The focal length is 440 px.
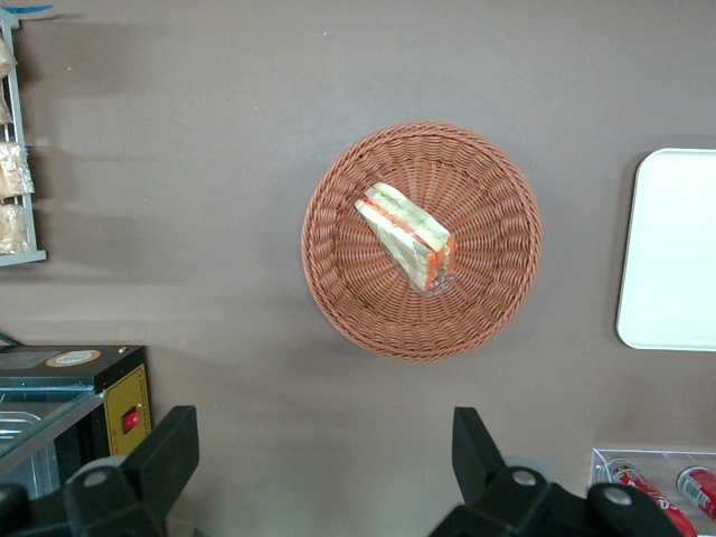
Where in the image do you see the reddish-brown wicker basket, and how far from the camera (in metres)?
(491, 291), 0.573 metres

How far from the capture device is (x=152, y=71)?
1.855 feet

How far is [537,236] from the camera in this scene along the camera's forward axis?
1.725 ft

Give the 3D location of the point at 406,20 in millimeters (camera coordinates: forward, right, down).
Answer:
(545, 58, -320)

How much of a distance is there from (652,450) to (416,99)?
1.962ft

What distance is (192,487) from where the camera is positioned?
0.66 m

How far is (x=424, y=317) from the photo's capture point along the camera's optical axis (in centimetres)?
58.9

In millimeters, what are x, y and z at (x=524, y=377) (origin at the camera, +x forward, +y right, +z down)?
(613, 231, 147)

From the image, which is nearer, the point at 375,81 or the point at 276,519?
the point at 375,81

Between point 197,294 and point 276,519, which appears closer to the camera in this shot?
point 197,294

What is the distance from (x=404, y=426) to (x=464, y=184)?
0.35m

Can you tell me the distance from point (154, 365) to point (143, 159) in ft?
0.96

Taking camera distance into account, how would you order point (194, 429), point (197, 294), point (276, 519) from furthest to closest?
point (276, 519)
point (197, 294)
point (194, 429)

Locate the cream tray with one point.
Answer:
(671, 253)

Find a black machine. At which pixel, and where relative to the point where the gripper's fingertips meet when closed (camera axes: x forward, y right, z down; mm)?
[77,392], offset (342, -320, 86)

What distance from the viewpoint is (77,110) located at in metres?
0.58

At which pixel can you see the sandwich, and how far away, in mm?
(405, 233), 483 mm

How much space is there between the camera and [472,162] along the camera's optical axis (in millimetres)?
538

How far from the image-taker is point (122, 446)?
1.834 feet

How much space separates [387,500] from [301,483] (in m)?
0.13

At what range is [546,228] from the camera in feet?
1.90
